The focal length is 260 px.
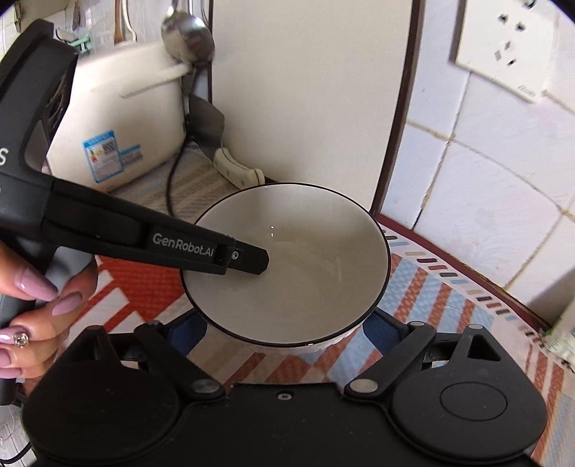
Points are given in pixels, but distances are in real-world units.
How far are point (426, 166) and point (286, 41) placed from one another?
20.6 cm

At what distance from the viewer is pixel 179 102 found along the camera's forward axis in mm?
349

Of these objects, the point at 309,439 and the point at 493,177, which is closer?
the point at 309,439

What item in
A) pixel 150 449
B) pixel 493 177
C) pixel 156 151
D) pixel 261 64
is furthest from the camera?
pixel 156 151

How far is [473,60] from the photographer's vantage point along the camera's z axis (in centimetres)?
14.9

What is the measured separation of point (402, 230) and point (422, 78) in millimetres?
181

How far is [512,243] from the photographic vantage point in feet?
0.72

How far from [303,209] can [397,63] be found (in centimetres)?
16.6

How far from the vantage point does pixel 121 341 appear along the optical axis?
2.93 inches

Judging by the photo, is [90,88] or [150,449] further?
[90,88]

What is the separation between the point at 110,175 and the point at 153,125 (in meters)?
0.09

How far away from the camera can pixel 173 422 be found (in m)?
0.04

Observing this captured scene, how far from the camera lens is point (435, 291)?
240 mm

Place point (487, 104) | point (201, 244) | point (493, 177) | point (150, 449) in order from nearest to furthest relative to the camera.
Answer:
1. point (150, 449)
2. point (201, 244)
3. point (487, 104)
4. point (493, 177)

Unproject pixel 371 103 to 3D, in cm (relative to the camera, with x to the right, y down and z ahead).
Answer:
(8.2, -13.8, 21.6)

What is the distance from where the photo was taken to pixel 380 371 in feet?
0.20

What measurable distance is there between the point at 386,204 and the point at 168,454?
0.33 m

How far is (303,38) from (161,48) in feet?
0.67

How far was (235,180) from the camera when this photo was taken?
325 mm

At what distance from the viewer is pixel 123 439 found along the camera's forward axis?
0.04 m

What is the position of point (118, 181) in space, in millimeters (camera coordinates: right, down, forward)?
(-238, -97, 321)

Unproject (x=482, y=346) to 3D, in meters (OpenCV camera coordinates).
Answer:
(0.069, 0.034, 0.069)
